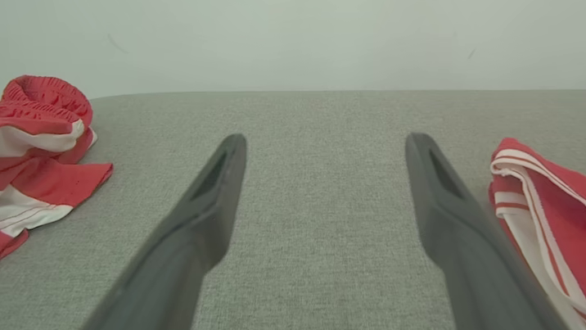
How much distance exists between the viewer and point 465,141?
0.350m

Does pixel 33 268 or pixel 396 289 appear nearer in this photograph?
pixel 396 289

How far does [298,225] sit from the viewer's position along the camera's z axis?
0.275 meters

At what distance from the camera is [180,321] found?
74mm

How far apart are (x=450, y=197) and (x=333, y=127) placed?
305 millimetres

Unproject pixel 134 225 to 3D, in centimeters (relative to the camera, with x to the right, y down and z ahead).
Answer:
(-11.0, 4.2, 28.6)

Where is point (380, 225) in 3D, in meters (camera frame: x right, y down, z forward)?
(0.060, 0.041, 0.269)

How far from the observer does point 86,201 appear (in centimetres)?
31.2

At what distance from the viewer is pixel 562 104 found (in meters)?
0.419

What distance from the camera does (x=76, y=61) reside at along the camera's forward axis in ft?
2.104

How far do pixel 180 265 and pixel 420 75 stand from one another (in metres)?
0.630

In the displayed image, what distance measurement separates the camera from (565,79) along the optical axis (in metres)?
0.622

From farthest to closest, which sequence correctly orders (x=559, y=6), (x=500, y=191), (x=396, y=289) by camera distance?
1. (x=559, y=6)
2. (x=500, y=191)
3. (x=396, y=289)

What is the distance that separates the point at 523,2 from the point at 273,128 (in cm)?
47.1

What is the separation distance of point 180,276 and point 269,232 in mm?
200

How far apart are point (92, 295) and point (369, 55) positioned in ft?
1.694

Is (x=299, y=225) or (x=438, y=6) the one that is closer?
(x=299, y=225)

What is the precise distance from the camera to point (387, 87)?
2.130 ft

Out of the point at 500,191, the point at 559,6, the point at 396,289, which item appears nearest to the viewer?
the point at 396,289

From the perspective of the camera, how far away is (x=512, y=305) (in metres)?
0.061

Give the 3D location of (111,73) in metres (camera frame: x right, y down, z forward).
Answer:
(-0.295, -0.151, 0.650)

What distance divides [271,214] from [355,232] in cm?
6.1
